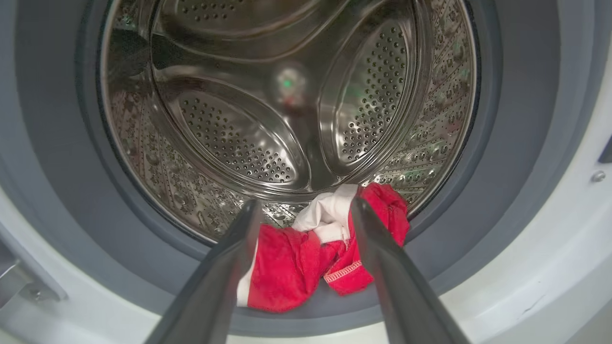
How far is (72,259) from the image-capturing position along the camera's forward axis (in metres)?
0.12

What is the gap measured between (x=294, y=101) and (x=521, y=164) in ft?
1.15

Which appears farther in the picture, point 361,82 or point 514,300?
point 361,82

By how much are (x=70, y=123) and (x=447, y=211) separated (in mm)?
280

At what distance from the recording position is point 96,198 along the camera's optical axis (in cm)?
14.8

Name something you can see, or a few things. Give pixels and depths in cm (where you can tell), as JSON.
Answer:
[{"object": "clothes", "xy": [291, 267], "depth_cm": 23.1}, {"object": "steel drum", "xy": [239, 143]}, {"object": "grey gasket", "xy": [516, 143]}]

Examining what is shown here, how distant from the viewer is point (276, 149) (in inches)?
18.36

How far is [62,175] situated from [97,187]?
30 millimetres

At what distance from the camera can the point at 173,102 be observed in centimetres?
37.9

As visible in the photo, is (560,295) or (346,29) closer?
(560,295)

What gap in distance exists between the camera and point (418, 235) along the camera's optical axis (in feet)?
0.75

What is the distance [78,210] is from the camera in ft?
0.43

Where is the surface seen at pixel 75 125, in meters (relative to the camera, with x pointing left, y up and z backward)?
(0.133, 0.023, -0.127)

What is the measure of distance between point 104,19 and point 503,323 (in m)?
0.37

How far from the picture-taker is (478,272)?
16.3 centimetres

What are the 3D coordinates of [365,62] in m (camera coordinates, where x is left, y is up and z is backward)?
(-0.097, 0.168, -0.373)

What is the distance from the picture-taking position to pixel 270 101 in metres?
0.43

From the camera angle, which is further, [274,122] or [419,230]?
[274,122]
